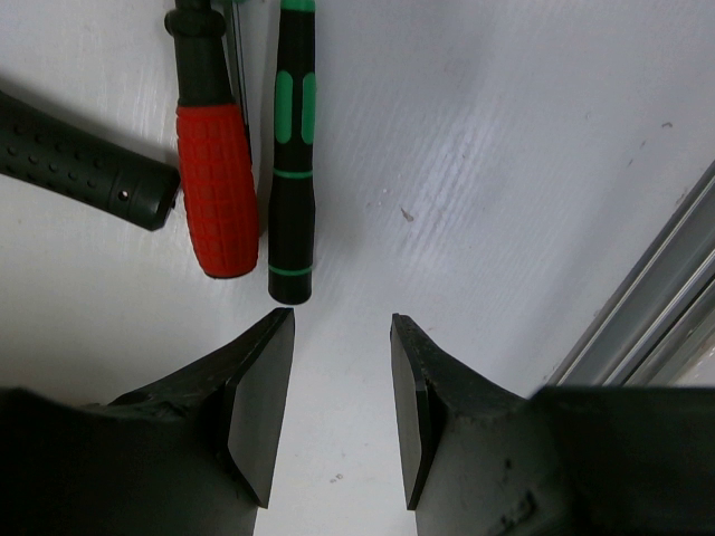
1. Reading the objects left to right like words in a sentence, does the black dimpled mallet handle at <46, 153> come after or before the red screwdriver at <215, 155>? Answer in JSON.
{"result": "before"}
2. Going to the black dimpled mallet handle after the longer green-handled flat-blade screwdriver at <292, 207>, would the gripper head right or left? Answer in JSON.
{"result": "left"}
